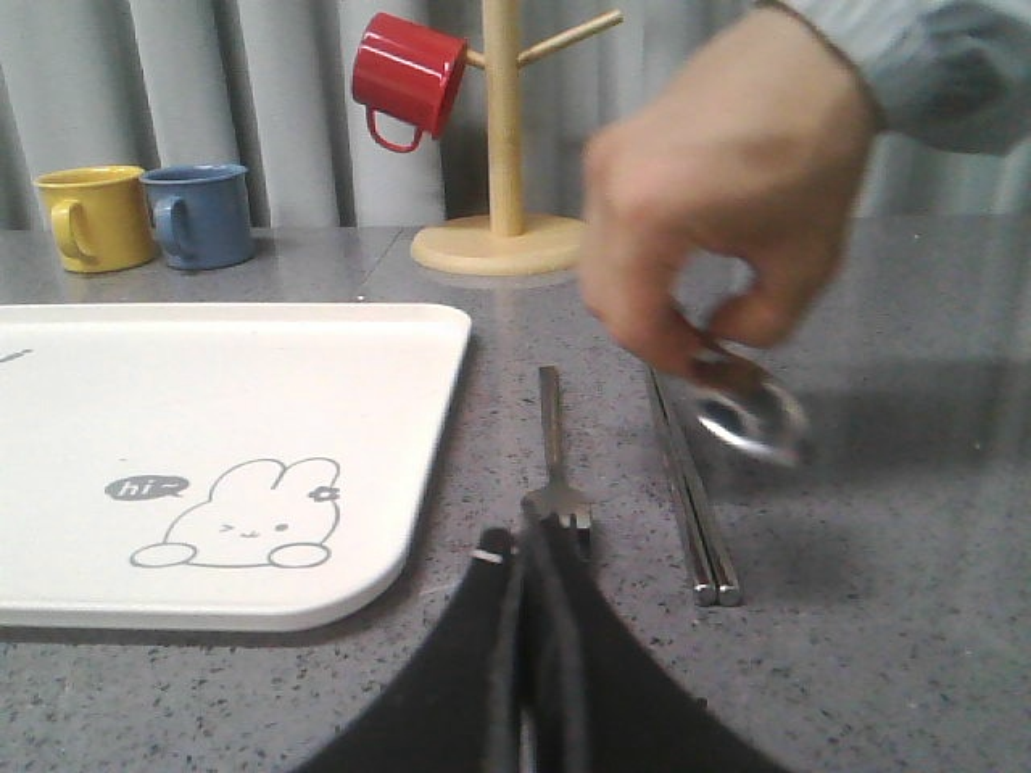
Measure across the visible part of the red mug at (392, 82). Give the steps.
True span: about 7.3 cm
Opposite edges: (353, 69), (452, 102)
Span in pixels = sqrt((452 - 353)^2 + (102 - 69)^2) = 104 px
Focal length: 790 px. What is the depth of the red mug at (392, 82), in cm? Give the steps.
Distance = focal length * true span / span in pixels = 790 * 7.3 / 104 = 55.5 cm
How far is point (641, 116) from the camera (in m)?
0.241
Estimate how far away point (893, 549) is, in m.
0.265
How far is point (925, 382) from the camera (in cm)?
38.4
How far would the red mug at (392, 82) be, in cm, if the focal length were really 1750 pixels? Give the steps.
Distance = focal length * true span / span in pixels = 1750 * 7.3 / 104 = 122.8 cm
